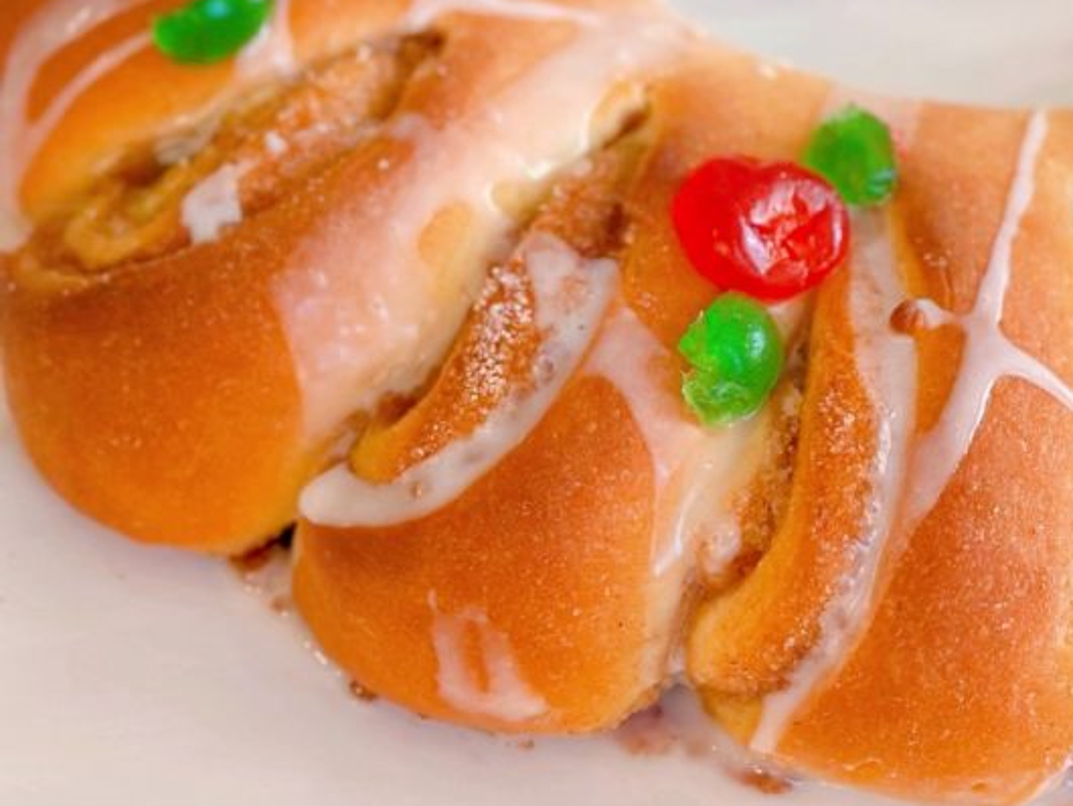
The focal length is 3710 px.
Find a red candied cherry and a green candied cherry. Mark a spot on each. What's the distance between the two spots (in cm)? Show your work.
Red candied cherry: at (760, 225), depth ≈ 44.4 cm
Green candied cherry: at (729, 361), depth ≈ 43.7 cm
Difference in the image plane ≈ 1.6 cm
Depth difference = 44.4 - 43.7 = 0.7 cm
Straight-line distance = √(difference in the image plane² + depth difference²) = √(1.6² + 0.7²) = 1.7 cm
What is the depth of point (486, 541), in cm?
43.1
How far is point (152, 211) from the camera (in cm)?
46.1
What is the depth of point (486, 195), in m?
0.46
